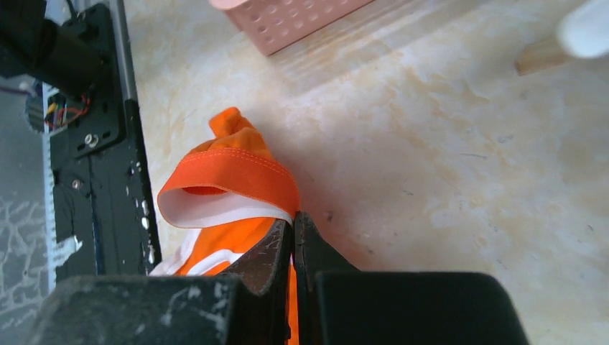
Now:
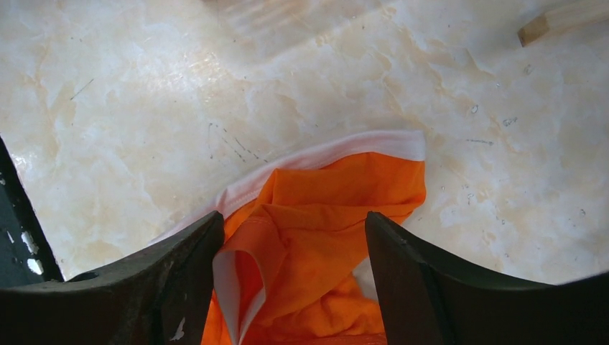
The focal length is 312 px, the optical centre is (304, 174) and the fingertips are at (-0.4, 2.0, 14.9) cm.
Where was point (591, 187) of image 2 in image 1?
[601, 205]
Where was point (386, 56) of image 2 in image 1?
[392, 88]
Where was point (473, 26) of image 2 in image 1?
[470, 61]
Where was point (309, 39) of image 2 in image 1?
[334, 78]
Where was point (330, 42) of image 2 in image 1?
[350, 80]
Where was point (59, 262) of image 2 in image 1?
[157, 222]
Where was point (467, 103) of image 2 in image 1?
[462, 123]
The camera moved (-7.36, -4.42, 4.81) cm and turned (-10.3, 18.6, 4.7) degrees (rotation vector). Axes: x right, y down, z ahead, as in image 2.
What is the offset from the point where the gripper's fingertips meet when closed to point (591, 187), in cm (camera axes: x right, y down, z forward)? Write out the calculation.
In image 1: (601, 205)
Lens distortion: small
Without the rotation = (601, 205) rotated by (10.3, -18.6, -4.7) degrees = (449, 132)
Shift in x = 449 - 591 = -142 px
Pixels from centre = 449 - 304 = 145 px
Depth = (focal length · move right - pixels from centre · move ahead) / shift = (312 · (-7.36) - 145 · 4.81) / (-142) = (-2296.32 - 697.45) / (-142) = -2993.77 / (-142) = 21.1 cm
Right of the camera ≈ 19.7 cm
Down from the camera ≈ 0.9 cm
Offset = (right, down, depth) - fingertips = (19.7, 0.9, 21.1) - (-0.4, 2.0, 14.9) = (20.1, -1.1, 6.2) cm
Between the fingers? no
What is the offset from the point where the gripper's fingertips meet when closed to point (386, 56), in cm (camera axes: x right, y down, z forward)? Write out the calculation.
In image 1: (392, 88)
Lens distortion: small
Without the rotation = (392, 88) rotated by (10.3, -18.6, -4.7) degrees = (281, 25)
Shift in x = 281 - 386 = -105 px
Pixels from centre = 281 - 304 = -23 px
Depth = (focal length · move right - pixels from centre · move ahead) / shift = (312 · (-7.36) - (-23) · 4.81) / (-105) = (-2296.32 - (-110.63)) / (-105) = -2185.69 / (-105) = 20.8 cm
Right of the camera = (x - centre x) · depth / focal length = (386 - 304) · 20.8 / 312 = 5.5 cm
Down from the camera = (y - centre y) · depth / focal length = (56 - 174) · 20.8 / 312 = -7.9 cm
Offset = (right, down, depth) - fingertips = (5.5, -7.9, 20.8) - (-0.4, 2.0, 14.9) = (5.9, -9.9, 5.9) cm
Between the fingers? no
